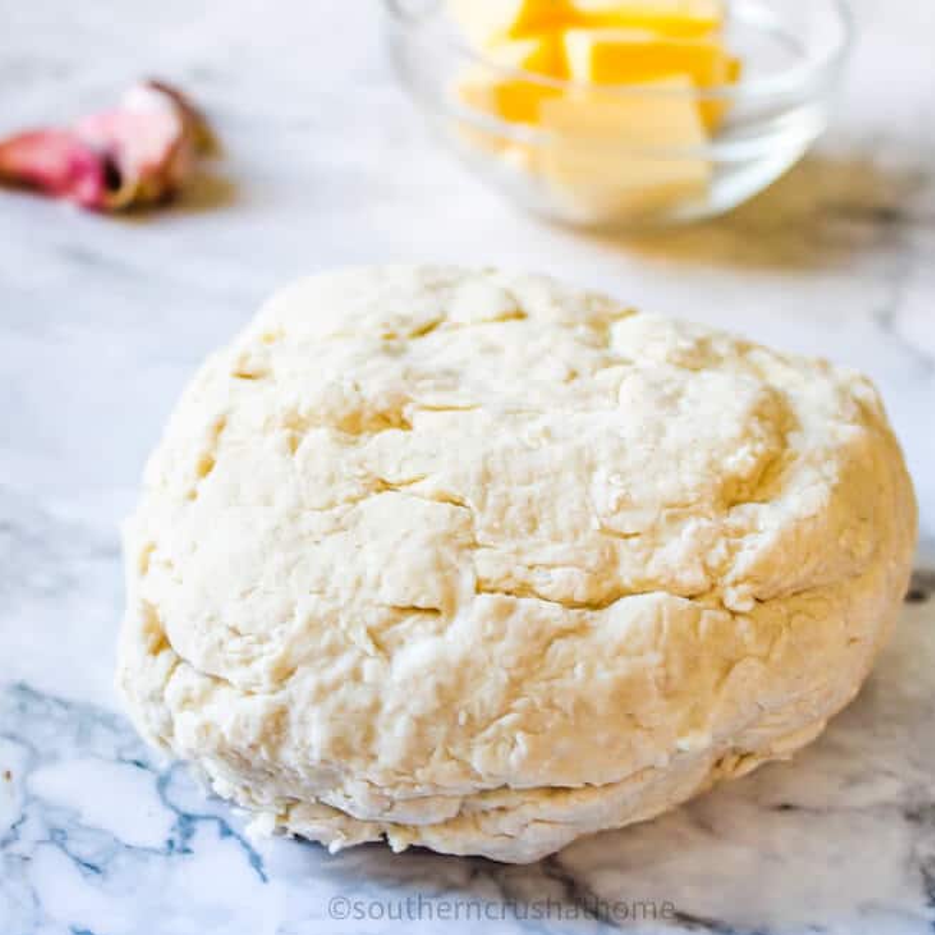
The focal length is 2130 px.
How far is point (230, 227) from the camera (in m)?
0.56
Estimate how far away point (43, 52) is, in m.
0.63
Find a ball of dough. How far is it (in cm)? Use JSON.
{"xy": [501, 561], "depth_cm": 39.8}
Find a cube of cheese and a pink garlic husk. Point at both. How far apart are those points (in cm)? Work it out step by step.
Cube of cheese: pixel (625, 150), depth ≈ 52.8 cm
Pink garlic husk: pixel (108, 151), depth ≈ 57.2 cm
Gap across the image ≈ 13.6 cm
Depth gap = 57.2 - 52.8 = 4.4 cm
Distance = √(gap across the image² + depth gap²) = √(13.6² + 4.4²) = 14.3 cm
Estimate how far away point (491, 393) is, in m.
0.42
